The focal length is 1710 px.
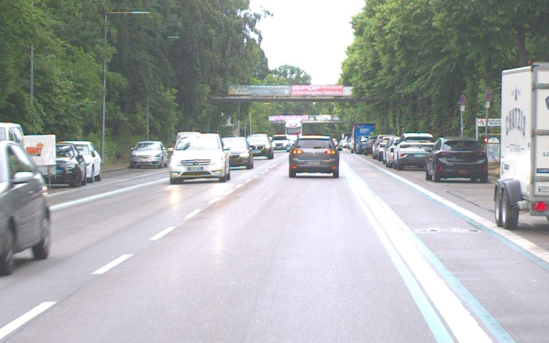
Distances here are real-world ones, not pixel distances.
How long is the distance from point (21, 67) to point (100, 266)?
43.4 m

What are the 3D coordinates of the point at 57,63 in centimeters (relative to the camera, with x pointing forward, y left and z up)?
(6822, 862, 426)

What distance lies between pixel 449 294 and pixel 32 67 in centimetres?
4839

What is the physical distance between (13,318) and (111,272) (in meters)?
4.38

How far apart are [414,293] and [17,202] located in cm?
473

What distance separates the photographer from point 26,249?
18296 millimetres

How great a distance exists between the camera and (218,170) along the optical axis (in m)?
54.1

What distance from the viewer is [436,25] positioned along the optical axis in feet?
231

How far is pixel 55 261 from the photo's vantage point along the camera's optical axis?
66.7 feet

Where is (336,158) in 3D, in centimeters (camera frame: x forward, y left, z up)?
(5801, -210, 45)

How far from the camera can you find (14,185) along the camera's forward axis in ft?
61.3

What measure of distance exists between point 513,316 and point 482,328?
2.81 ft

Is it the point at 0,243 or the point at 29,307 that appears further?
the point at 0,243

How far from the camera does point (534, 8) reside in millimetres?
55834

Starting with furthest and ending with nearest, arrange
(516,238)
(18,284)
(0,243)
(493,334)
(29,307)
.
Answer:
1. (516,238)
2. (0,243)
3. (18,284)
4. (29,307)
5. (493,334)

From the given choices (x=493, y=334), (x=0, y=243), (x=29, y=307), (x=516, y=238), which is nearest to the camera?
(x=493, y=334)

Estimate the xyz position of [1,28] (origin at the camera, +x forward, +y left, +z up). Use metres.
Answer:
(59.90, 9.53, 4.95)

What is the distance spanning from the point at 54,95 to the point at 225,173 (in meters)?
18.1

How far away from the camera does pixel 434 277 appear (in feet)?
58.1

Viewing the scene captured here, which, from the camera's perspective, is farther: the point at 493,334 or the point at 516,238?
the point at 516,238

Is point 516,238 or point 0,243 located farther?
point 516,238

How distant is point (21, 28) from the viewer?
61.0 metres

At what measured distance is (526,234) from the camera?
83.4ft
